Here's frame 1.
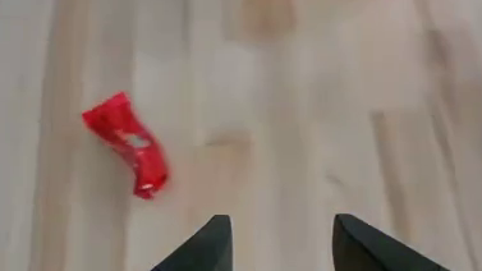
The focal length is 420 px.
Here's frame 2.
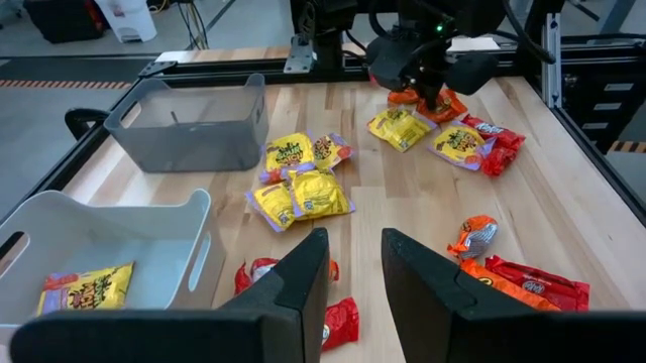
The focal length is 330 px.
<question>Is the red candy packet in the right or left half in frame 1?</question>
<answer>Left</answer>
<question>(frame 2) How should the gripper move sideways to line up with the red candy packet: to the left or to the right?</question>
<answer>Right</answer>
